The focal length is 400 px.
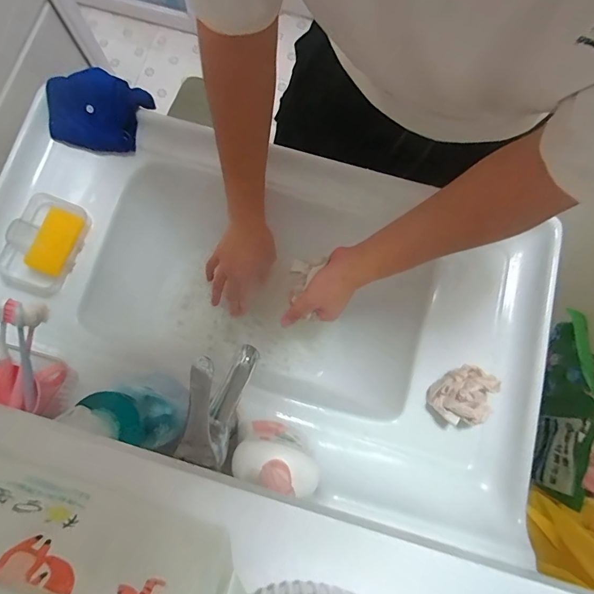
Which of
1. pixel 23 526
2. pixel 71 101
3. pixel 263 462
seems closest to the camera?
pixel 23 526

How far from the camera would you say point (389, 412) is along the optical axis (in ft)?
1.938

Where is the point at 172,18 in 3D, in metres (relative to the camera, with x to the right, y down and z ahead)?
(-0.517, -1.156, 1.510)

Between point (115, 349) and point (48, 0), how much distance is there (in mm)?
536

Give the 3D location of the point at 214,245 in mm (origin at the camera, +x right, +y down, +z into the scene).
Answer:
(-146, -91, 675)

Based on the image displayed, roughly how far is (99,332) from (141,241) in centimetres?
15.2

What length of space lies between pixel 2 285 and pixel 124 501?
1.634 ft

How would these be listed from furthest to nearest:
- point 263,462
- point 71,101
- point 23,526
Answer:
1. point 71,101
2. point 263,462
3. point 23,526

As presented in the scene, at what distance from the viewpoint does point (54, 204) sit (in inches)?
21.80

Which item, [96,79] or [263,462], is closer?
[263,462]

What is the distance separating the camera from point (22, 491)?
16.7cm

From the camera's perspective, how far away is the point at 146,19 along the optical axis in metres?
1.472

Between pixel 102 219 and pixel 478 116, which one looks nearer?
pixel 478 116

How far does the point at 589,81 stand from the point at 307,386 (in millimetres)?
509

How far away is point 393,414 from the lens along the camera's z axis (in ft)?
1.920

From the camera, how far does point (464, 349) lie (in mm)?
592

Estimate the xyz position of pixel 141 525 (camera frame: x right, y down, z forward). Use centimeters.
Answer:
(-6.7, 9.6, 17.3)

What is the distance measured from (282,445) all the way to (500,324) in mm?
350

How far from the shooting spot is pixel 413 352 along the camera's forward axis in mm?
607

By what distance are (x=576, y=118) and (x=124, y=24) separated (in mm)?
1696

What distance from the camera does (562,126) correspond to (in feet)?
1.047

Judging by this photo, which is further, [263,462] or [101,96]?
[101,96]

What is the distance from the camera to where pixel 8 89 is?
52.2 centimetres
